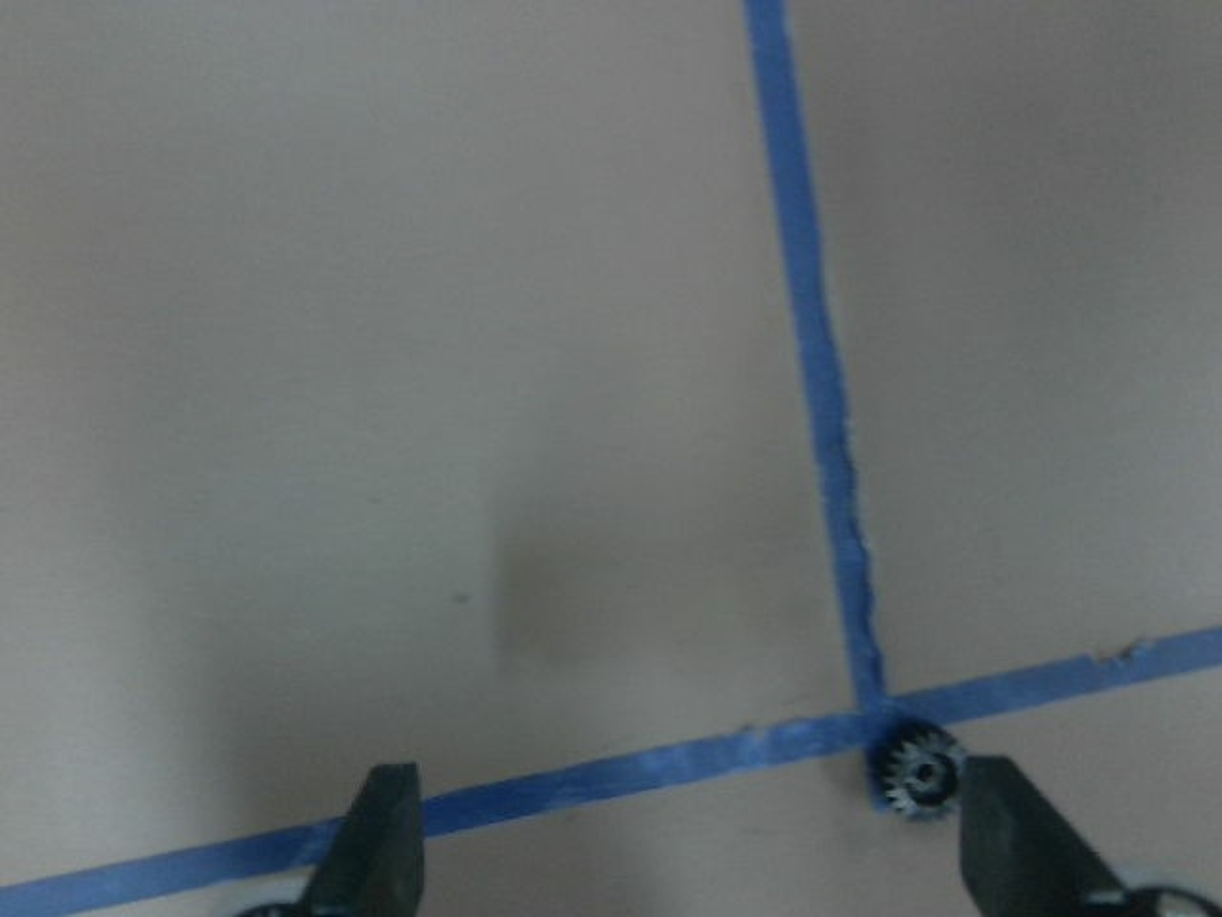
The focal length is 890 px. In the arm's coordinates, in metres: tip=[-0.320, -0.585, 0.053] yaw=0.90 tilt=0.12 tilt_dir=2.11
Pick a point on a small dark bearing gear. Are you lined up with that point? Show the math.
Small dark bearing gear: pixel (919, 763)
Where the gripper would land: (660, 700)
Gap right in the image ≈ 0.061 m
Gap up in the image ≈ -0.016 m
Image right, in the arm's axes = (cos(yaw), sin(yaw)) = (cos(0.90), sin(0.90)) = (0.622, 0.783)
Image up, in the arm's axes = (-sin(yaw), cos(yaw)) = (-0.783, 0.622)
Move = gap right × image right + gap up × image up = 0.061 × (0.622, 0.783) + (-0.016) × (-0.783, 0.622) = (0.050, 0.038) m
New position = tip + move = (-0.320, -0.585) + (0.050, 0.038) = (-0.270, -0.547) m
Length of the move = √(0.050² + 0.038²) = 0.063 m
Lined up (within 0.02 m)? 0.063 ≥ 0.02, so no
